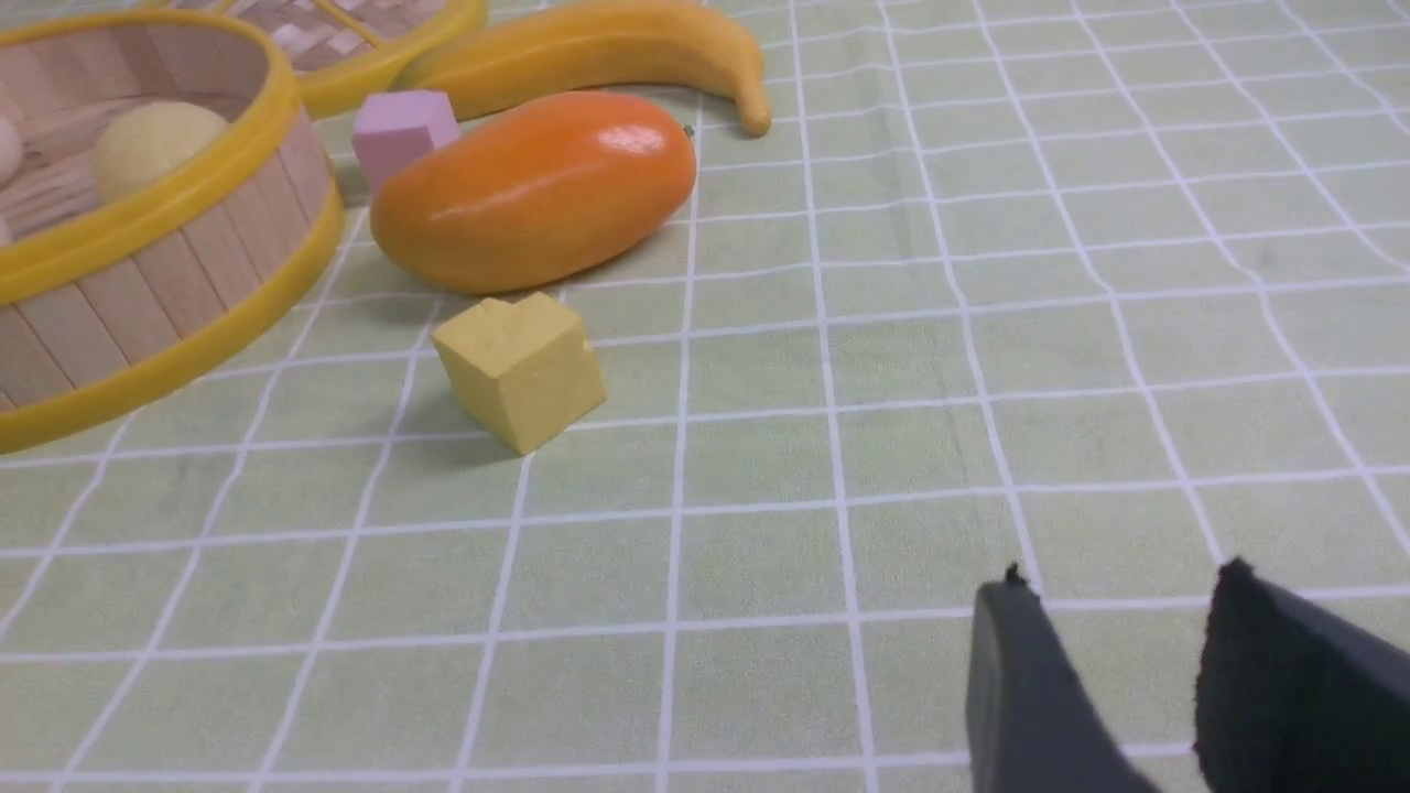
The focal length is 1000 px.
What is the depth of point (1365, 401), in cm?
30.3
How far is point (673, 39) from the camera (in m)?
0.475
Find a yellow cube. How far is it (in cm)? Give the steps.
Position in the image: (516, 350)
Edge pixels: (485, 299), (560, 431)
Span in the image = sqrt((560 - 485)**2 + (431 - 299)**2) = 152 px
Real span ~ 4.9 cm
Depth = focal length * real span / span in the image = 1000 * 4.9 / 152 = 32.2 cm
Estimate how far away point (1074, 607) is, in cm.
26.1
